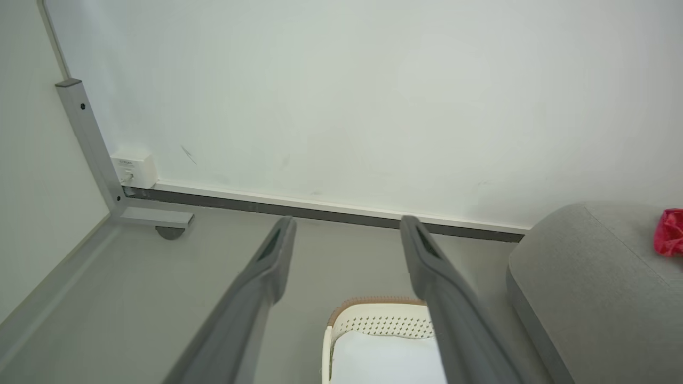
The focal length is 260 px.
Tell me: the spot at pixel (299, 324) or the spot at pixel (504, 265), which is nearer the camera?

the spot at pixel (299, 324)

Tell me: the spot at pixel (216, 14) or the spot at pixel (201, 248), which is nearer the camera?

the spot at pixel (216, 14)

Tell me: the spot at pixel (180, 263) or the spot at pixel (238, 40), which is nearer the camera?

the spot at pixel (238, 40)

